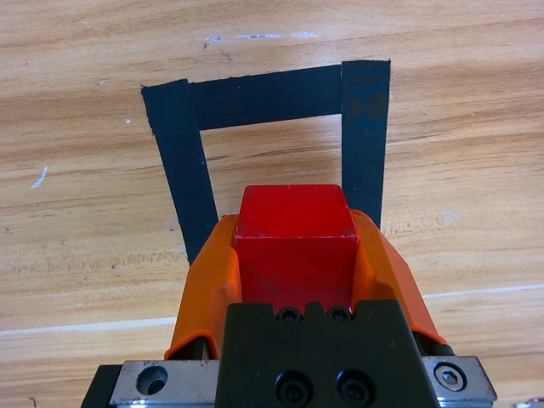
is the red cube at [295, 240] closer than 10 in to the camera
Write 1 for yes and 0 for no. 1
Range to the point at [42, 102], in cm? About 14 cm from the camera.
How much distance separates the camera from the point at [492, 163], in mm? It's 156 mm away.
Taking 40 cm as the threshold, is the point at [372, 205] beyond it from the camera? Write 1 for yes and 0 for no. 0
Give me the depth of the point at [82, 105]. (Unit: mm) I'd say 141 mm.
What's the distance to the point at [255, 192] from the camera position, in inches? About 5 in from the camera.
